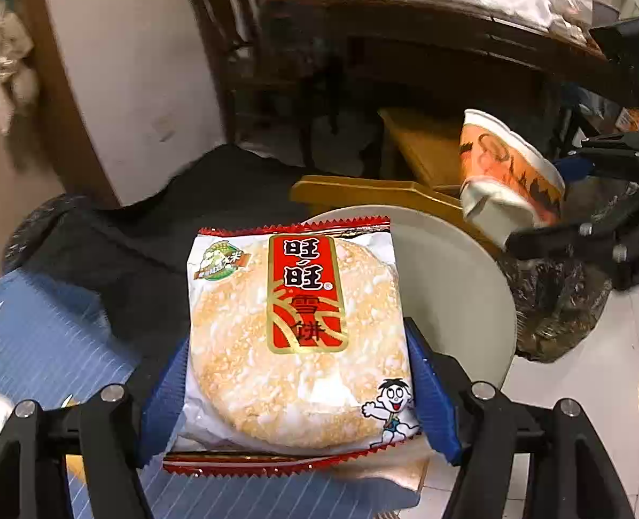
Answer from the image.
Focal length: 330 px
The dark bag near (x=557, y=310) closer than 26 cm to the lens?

No

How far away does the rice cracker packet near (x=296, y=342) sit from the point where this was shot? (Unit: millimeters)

Approx. 96 mm

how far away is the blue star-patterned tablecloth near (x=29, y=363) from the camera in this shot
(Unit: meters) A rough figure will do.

Approx. 0.23 m

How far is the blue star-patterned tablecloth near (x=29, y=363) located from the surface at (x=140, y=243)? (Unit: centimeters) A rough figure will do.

Approx. 51 cm

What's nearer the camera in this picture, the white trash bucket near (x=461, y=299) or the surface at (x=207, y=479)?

The surface at (x=207, y=479)

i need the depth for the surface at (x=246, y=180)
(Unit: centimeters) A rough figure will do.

Approx. 105 cm

